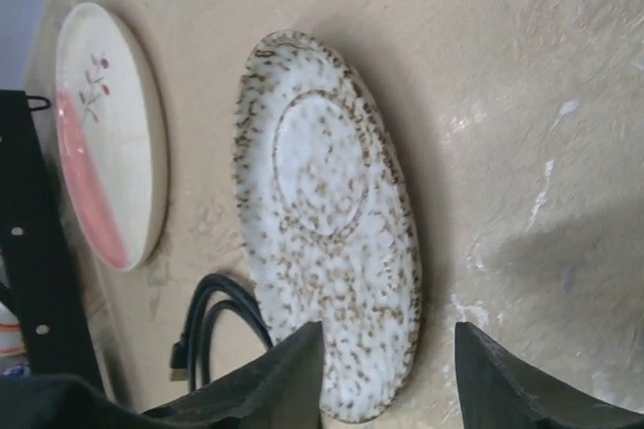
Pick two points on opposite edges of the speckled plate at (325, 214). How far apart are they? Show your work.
Physical size: about 17.2 cm
Edges: (288, 31), (366, 419)
Size in pixels = sqrt((366 - 288)^2 + (419 - 31)^2) = 396 px
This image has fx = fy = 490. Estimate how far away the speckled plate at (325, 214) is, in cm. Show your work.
Depth = focal length * physical size / size in pixels = 490 * 17.2 / 396 = 21.3 cm
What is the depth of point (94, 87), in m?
0.388
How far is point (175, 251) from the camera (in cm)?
34.6
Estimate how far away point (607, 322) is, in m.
0.145
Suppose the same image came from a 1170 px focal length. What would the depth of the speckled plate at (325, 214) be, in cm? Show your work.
Depth = focal length * physical size / size in pixels = 1170 * 17.2 / 396 = 50.8 cm
